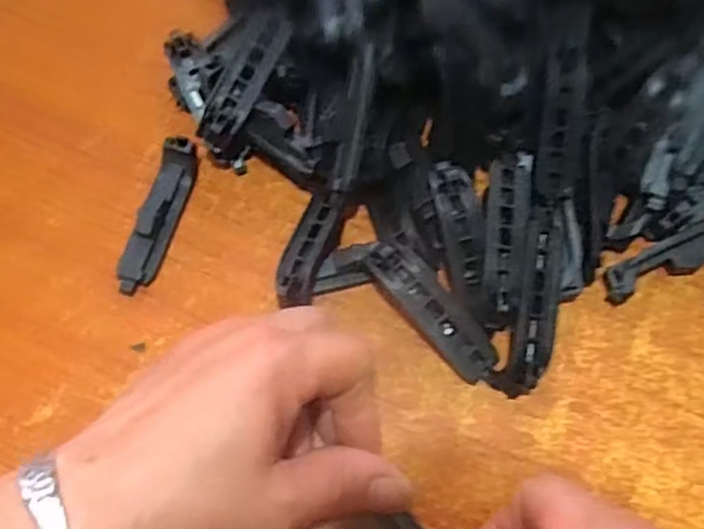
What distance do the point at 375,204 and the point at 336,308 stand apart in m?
0.052

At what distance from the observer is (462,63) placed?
31.3 centimetres

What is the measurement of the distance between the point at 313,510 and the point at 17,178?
8.77 inches

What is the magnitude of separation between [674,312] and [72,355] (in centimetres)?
26.4

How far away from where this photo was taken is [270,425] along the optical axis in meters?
0.229

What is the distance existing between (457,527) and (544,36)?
0.209 meters

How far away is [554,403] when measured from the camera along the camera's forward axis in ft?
0.994

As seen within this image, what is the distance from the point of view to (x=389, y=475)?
26.4 cm

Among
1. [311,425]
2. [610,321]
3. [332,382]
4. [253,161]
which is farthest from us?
[253,161]

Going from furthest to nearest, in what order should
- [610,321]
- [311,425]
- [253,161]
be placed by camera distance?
1. [253,161]
2. [610,321]
3. [311,425]

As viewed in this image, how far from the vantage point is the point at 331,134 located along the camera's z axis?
310 mm

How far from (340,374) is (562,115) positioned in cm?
15.4

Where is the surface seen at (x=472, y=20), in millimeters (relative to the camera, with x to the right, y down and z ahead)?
(53, -107, 316)

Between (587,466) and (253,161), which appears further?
(253,161)

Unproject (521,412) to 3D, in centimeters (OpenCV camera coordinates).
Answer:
(7.1, 6.2, 30.3)

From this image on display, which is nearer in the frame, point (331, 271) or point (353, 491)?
point (353, 491)

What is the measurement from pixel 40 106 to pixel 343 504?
0.833 ft

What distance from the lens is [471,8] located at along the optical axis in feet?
1.043

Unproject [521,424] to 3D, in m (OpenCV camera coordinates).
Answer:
(0.071, 0.067, 0.301)

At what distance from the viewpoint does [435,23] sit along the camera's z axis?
31.6cm

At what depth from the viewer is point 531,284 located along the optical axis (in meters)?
0.301

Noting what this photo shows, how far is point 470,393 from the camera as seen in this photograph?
0.306 m
